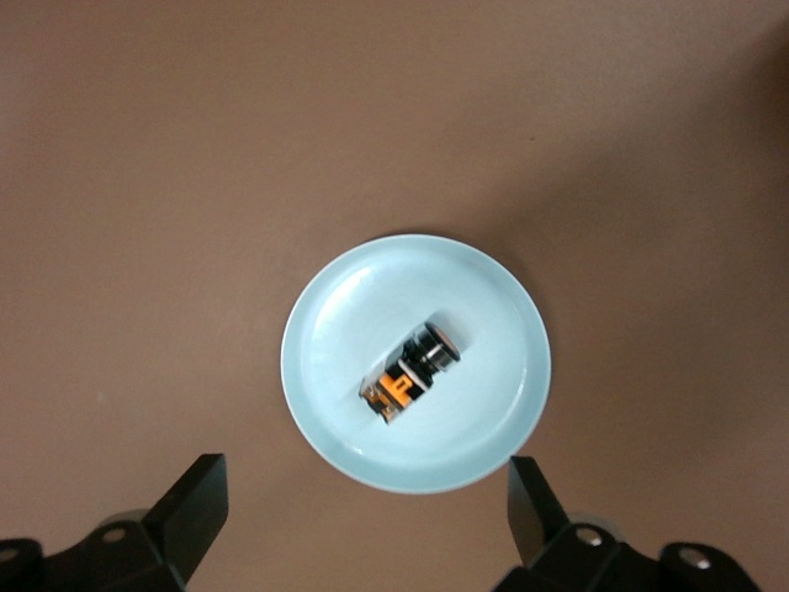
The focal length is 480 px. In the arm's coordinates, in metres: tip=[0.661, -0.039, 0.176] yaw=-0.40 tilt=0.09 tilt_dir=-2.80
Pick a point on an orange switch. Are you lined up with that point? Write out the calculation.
Orange switch: at (411, 371)
Going straight down, the gripper lands at: (397, 364)
Offset right in the picture: about 0.009 m
Offset up in the picture: about -0.004 m
Picture right, in the arm's axes = (cos(yaw), sin(yaw)) = (cos(-0.40), sin(-0.40)) = (0.921, -0.389)
Picture up, in the arm's axes = (-sin(yaw), cos(yaw)) = (0.389, 0.921)
Move = offset right * picture right + offset up * picture up = 0.009 * (0.921, -0.389) + (-0.004) * (0.389, 0.921) = (0.007, -0.007) m
New position = tip + move = (0.661, -0.039) + (0.007, -0.007) = (0.668, -0.046) m
Distance to move = sqrt(0.007^2 + (-0.007)^2) = 0.010 m
Lined up (within 0.02 m)? 0.010 < 0.02, so yes
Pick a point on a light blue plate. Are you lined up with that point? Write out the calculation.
Light blue plate: at (347, 320)
Going straight down, the gripper lands at: (397, 364)
Offset right in the picture: about -0.037 m
Offset up in the picture: about 0.025 m
Picture right, in the arm's axes = (cos(yaw), sin(yaw)) = (cos(-0.40), sin(-0.40)) = (0.921, -0.389)
Picture up, in the arm's axes = (-sin(yaw), cos(yaw)) = (0.389, 0.921)
Move = offset right * picture right + offset up * picture up = -0.037 * (0.921, -0.389) + 0.025 * (0.389, 0.921) = (-0.024, 0.037) m
New position = tip + move = (0.661, -0.039) + (-0.024, 0.037) = (0.637, -0.002) m
Distance to move = sqrt((-0.024)^2 + 0.037^2) = 0.044 m
Lined up (within 0.02 m)? 0.044 >= 0.02, so no
